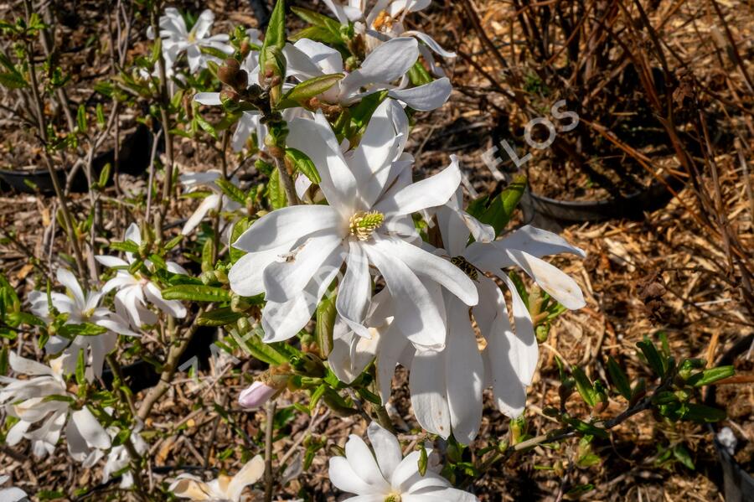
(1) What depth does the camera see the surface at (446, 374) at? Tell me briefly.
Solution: Around 43.9 cm.
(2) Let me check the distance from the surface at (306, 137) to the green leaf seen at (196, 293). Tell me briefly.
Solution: About 10.3 cm apart.
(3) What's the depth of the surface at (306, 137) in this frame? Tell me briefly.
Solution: Around 40.0 cm.
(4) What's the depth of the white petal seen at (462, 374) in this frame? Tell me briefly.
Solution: Roughly 43.8 cm from the viewpoint.
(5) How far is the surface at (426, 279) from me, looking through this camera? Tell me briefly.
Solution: 41.4 cm or so.
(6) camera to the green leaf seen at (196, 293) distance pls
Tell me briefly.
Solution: Roughly 45.8 cm.
